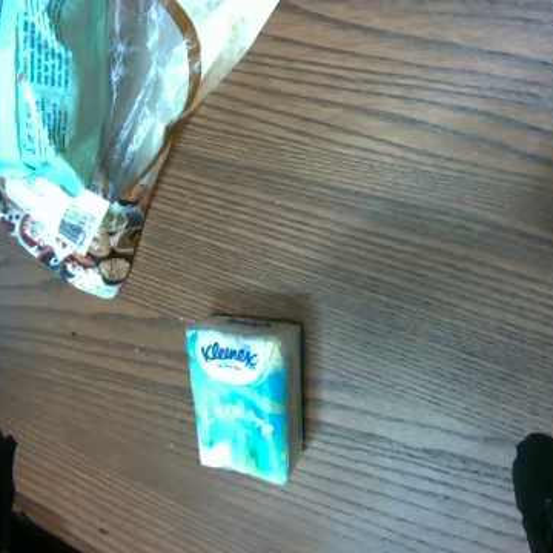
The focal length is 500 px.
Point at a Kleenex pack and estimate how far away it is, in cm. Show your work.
Location: (243, 401)
Opposite edges: (243, 318), (246, 474)
Size in pixels = sqrt((246 - 243)**2 + (474 - 318)**2) = 156 px
Actual size ~ 7.8 cm
Distance from the camera = focal length * actual size / size in pixels = 500 * 7.8 / 156 = 25.0 cm
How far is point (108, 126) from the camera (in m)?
0.222
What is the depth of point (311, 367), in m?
0.247
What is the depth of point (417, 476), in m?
0.238
